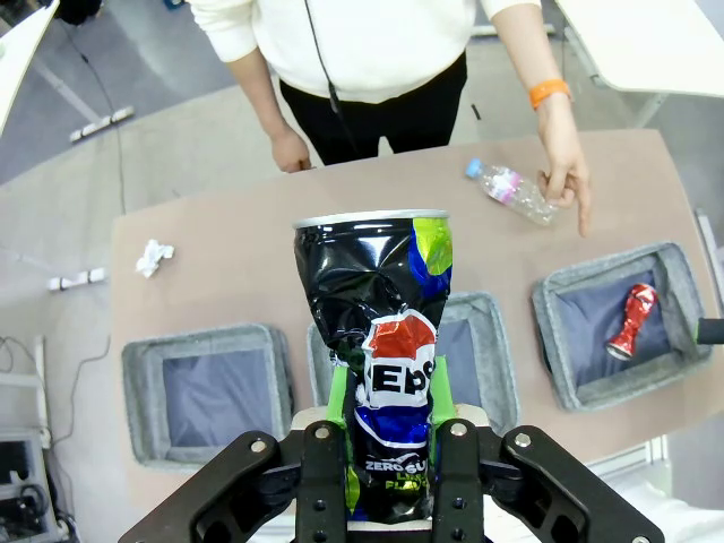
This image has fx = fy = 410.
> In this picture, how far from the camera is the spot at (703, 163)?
1515 millimeters from the camera.
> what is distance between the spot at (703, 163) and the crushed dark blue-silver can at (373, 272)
I'd say 2279 millimeters.
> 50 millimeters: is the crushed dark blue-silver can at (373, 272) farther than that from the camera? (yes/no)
Yes.
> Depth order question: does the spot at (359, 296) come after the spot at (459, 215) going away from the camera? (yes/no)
No.
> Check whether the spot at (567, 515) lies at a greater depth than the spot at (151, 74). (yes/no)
No.
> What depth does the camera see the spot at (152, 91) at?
1955 millimeters.
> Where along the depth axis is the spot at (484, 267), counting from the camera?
667 millimeters from the camera.
